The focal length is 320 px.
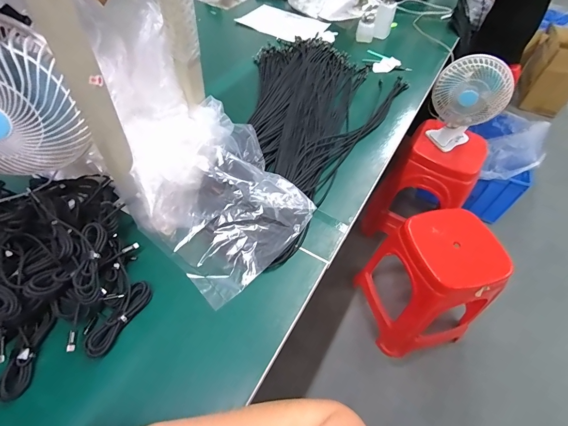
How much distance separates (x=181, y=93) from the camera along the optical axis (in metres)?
0.53

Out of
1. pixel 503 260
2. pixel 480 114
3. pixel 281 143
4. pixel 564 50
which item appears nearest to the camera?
pixel 281 143

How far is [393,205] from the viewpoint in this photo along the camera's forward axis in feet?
5.78

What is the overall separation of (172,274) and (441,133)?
3.589ft

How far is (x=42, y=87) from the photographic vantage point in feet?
1.26

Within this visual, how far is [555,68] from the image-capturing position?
1996mm

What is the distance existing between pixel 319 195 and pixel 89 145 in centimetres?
40.3

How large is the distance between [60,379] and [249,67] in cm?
84.7

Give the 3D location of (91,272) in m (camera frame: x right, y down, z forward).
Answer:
(-0.267, 0.082, 0.436)

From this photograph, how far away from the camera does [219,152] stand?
0.51 meters

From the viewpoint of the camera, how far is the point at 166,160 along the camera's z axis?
1.638 ft

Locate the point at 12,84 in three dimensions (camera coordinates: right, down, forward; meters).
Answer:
(-0.320, -0.151, 0.372)

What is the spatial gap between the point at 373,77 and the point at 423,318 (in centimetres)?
77.5

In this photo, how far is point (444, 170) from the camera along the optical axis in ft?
3.76

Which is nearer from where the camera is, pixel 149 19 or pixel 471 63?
pixel 149 19

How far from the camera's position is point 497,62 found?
91.4 cm

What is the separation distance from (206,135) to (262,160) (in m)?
0.14

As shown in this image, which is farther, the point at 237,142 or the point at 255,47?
the point at 255,47

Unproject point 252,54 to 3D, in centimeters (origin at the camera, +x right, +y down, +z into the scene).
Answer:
(-9.6, -48.5, 96.4)

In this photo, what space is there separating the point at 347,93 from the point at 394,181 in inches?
20.39

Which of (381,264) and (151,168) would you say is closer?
(151,168)

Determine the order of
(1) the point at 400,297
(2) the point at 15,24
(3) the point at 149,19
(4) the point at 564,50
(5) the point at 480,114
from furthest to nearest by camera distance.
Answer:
(4) the point at 564,50 > (1) the point at 400,297 > (5) the point at 480,114 > (3) the point at 149,19 > (2) the point at 15,24

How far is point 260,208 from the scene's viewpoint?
516 mm
